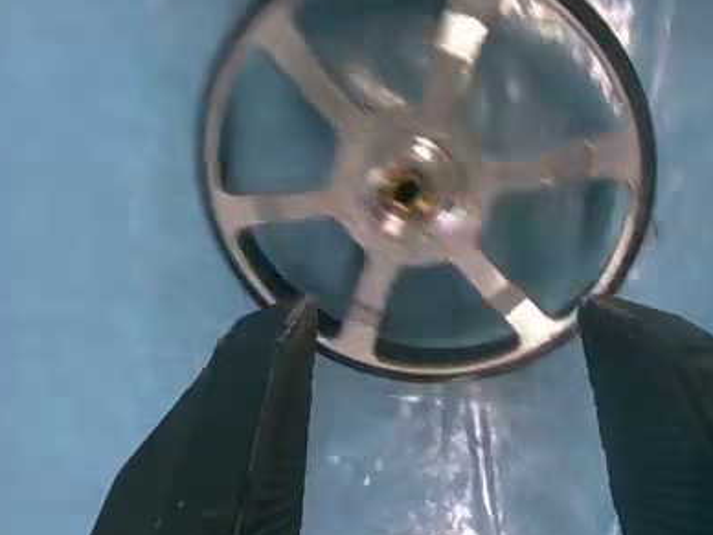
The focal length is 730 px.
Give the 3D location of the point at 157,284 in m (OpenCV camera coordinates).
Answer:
(-0.048, 0.004, 0.177)

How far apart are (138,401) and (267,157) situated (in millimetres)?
71

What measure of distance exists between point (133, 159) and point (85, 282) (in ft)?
0.11

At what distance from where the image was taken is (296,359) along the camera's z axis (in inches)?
3.36

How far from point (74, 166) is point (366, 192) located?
76 mm

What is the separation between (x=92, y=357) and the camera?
0.603ft

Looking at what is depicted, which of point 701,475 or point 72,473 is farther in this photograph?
point 72,473

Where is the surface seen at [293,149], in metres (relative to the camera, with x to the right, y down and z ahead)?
(-0.014, -0.026, 0.160)

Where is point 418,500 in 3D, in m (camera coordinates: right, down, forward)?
(0.015, 0.057, 0.176)

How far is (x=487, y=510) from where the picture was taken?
17.4 centimetres

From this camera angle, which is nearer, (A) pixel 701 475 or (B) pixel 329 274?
(A) pixel 701 475

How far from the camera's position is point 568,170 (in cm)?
14.7

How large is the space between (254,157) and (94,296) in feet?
0.18

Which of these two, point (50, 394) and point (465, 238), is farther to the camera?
point (50, 394)

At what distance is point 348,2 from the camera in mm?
151

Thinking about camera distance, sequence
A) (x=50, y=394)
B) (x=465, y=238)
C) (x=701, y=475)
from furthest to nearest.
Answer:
(x=50, y=394), (x=465, y=238), (x=701, y=475)

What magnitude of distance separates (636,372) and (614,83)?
3.21 inches

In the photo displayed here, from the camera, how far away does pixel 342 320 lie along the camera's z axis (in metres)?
0.16

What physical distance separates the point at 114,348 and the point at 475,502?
9.6 cm

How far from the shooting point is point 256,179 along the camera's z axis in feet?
0.54

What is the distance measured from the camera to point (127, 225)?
177mm

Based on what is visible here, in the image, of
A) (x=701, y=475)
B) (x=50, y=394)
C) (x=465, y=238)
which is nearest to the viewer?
(x=701, y=475)

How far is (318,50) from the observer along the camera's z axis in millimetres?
152
